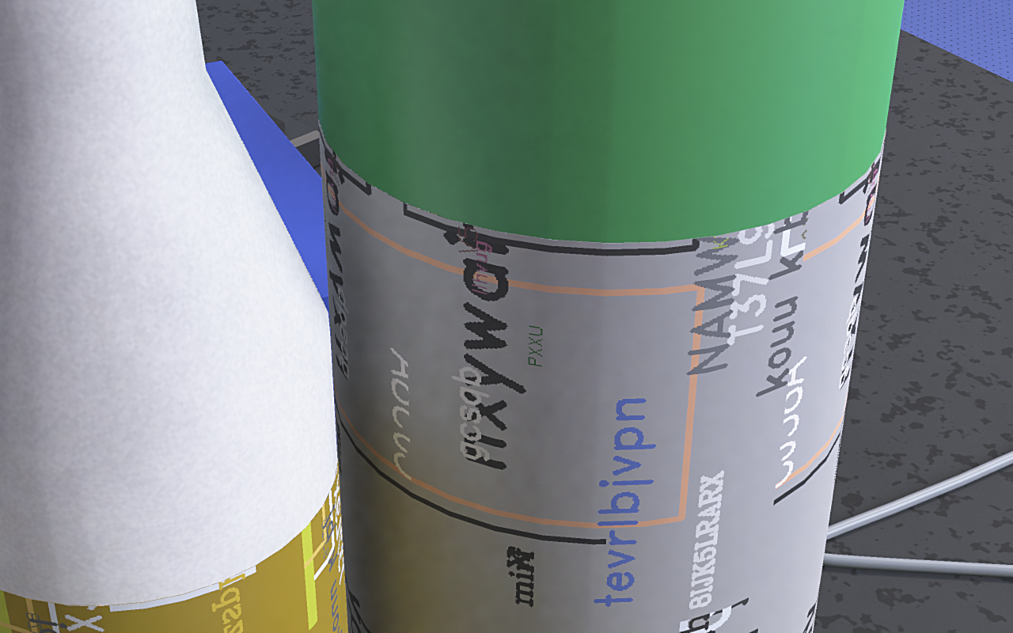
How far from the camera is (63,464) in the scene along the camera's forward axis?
20.8 centimetres

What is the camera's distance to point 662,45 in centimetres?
20.8

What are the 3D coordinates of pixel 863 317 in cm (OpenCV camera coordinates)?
(10.7, 0.0, 49.6)

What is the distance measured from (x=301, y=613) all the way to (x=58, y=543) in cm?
4.0

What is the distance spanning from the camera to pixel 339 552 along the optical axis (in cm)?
25.1

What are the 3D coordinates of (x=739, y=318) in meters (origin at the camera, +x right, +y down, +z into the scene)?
(0.033, 0.000, 0.234)

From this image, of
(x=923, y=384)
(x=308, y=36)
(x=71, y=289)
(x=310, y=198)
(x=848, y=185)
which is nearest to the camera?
(x=71, y=289)

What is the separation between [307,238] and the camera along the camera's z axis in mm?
379

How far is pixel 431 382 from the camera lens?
0.245m

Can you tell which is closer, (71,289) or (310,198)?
(71,289)

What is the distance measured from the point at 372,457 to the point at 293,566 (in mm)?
35

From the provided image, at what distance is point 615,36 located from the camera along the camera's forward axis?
207 mm

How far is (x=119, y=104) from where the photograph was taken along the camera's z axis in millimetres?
199

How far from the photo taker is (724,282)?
0.229 m

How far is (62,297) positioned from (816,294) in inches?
4.21

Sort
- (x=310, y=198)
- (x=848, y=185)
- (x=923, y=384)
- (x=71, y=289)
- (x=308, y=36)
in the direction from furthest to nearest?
(x=308, y=36)
(x=923, y=384)
(x=310, y=198)
(x=848, y=185)
(x=71, y=289)

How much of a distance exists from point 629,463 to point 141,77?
91mm

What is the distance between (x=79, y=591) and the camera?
0.718 ft

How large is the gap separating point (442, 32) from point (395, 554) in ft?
0.312

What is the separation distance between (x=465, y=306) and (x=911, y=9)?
2199mm

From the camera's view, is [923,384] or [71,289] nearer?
[71,289]

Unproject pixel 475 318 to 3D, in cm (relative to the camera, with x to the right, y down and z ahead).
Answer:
(-0.4, 0.0, 23.4)
